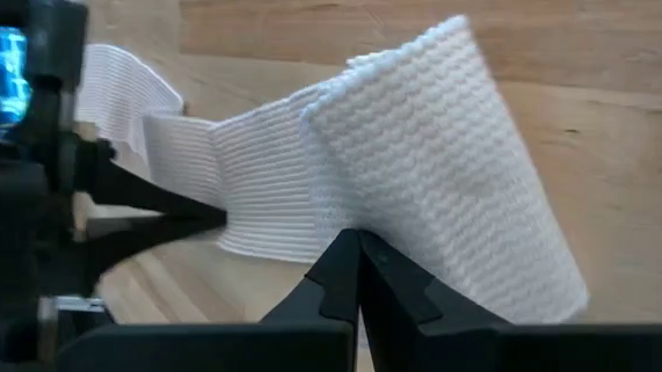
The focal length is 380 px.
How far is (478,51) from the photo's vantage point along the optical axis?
107 millimetres

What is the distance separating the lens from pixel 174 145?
0.730 ft

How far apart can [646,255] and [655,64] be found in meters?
0.043

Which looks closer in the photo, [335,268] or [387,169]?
[335,268]

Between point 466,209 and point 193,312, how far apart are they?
243 mm

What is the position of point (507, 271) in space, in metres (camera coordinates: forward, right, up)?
(0.101, 0.047, -0.023)

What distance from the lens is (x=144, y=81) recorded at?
10.46 inches

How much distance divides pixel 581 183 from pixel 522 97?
0.026 metres

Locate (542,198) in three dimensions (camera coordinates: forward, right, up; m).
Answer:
(0.100, 0.056, -0.003)

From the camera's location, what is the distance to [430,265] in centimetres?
10.2

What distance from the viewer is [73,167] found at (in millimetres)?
167

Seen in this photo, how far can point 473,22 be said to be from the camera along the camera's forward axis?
0.349 feet

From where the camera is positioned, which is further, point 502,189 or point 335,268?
point 502,189

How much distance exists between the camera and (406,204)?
0.329 ft

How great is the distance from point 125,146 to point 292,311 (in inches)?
11.96

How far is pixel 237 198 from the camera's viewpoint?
20.4cm

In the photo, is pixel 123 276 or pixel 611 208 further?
pixel 123 276
